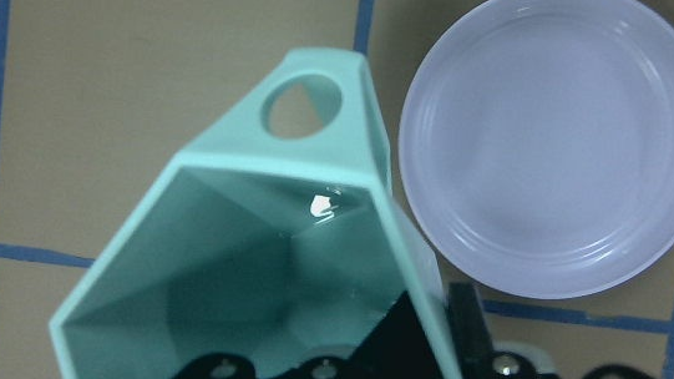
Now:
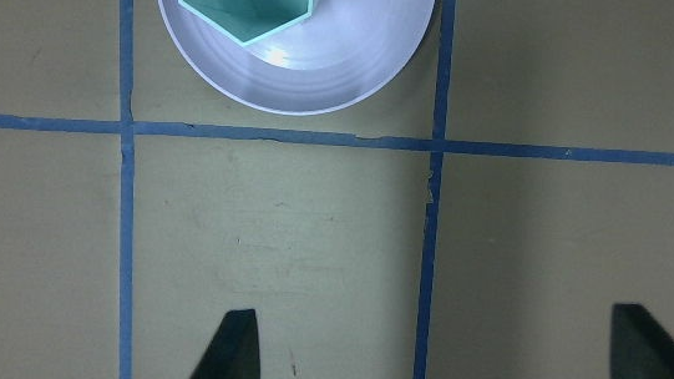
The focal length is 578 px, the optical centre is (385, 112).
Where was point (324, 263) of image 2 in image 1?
out of view
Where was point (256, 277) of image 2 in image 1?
out of view
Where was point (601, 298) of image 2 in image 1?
out of view
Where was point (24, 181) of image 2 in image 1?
hidden
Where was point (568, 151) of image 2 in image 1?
out of view
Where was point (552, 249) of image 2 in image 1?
out of view
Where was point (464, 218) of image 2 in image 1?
out of view
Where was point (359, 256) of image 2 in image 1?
out of view
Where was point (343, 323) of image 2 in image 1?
out of view
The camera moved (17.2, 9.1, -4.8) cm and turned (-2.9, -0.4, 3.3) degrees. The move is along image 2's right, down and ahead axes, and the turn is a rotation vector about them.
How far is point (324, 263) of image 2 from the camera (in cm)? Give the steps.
Same point in image 1: out of view, so can't triangulate
Estimated depth: about 46.7 cm
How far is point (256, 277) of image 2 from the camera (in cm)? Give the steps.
Same point in image 1: out of view, so can't triangulate
Estimated depth: about 46.8 cm
